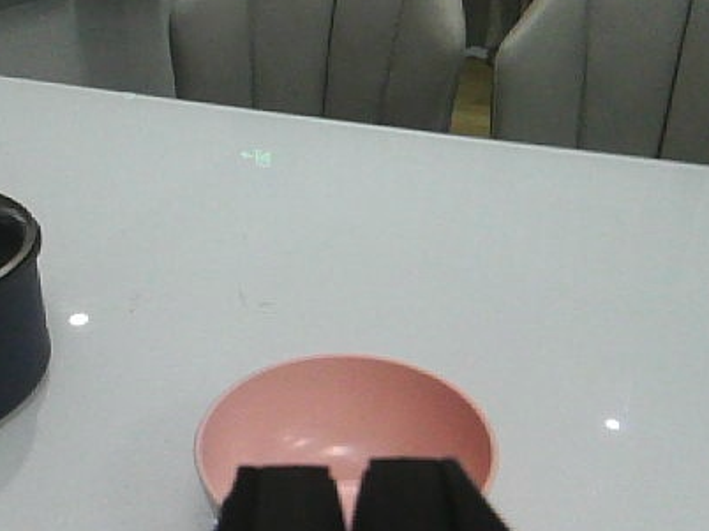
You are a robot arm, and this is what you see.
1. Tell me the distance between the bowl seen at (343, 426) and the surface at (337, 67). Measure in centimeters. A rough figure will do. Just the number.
106
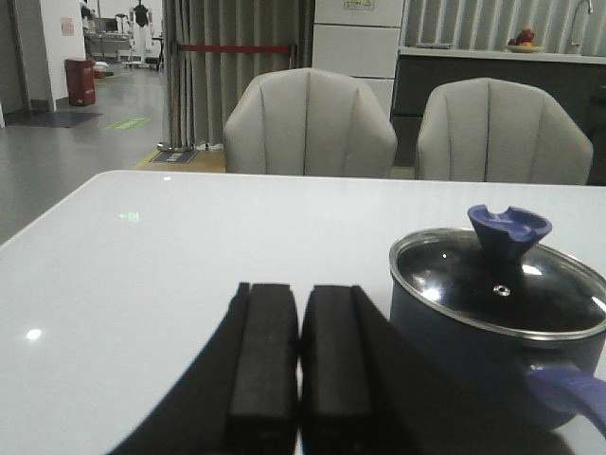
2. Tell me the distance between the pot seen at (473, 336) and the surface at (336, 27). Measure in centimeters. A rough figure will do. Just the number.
291
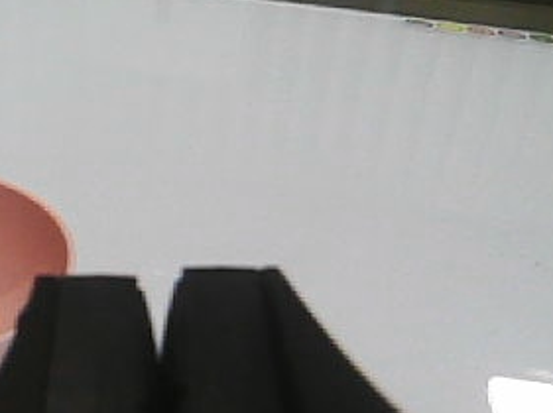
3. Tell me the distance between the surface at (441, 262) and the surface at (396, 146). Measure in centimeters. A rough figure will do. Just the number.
14
